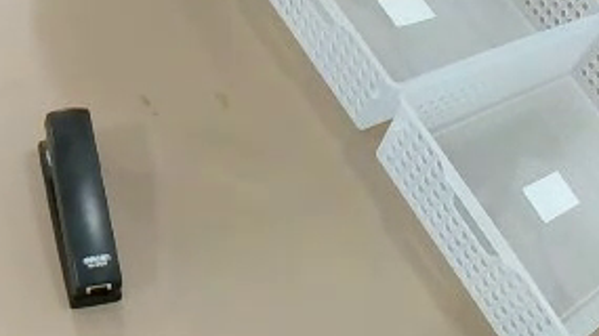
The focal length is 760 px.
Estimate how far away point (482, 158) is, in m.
0.628
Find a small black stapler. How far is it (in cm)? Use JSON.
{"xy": [68, 154], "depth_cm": 42.9}
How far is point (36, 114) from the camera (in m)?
0.489
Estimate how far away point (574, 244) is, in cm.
62.3
